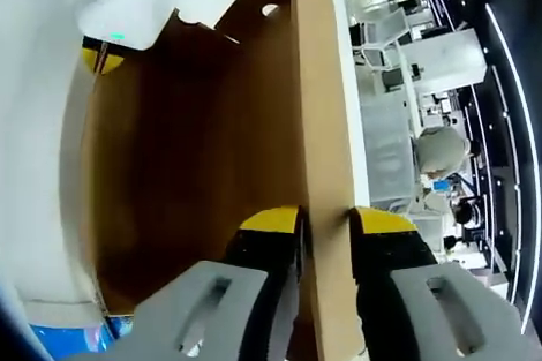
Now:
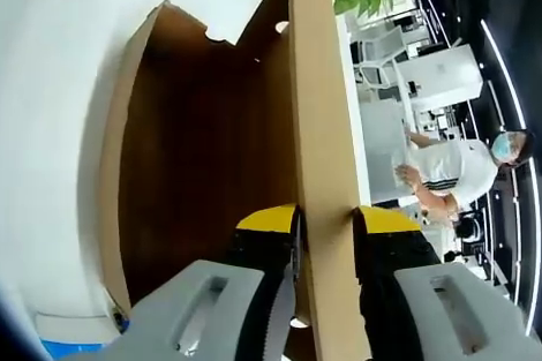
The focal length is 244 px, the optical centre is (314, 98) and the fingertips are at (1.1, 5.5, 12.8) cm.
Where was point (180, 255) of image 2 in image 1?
[162, 246]
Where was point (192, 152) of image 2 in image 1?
[170, 138]
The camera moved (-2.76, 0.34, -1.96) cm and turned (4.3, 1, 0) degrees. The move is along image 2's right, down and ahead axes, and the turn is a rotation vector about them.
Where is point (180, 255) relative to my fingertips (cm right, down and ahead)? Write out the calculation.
Same point in image 1: (162, 246)
Lens distortion: too large to triangulate
Depth ≈ 20.9 cm
Right of the camera ≈ -15.6 cm
Down from the camera ≈ 18.3 cm
Offset = (right, down, depth) − fingertips = (-15.6, 18.3, 20.9) − (1.1, 5.5, 12.8) = (-16.7, 12.8, 8.1) cm
Between the fingers? no
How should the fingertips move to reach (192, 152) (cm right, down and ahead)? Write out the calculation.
Same point in image 1: (170, 138)
Lens distortion: too large to triangulate
Depth ≈ 27.2 cm
Right of the camera ≈ -15.2 cm
Down from the camera ≈ 6.8 cm
Offset = (right, down, depth) − fingertips = (-15.2, 6.8, 27.2) − (1.1, 5.5, 12.8) = (-16.3, 1.3, 14.4) cm
Between the fingers? no
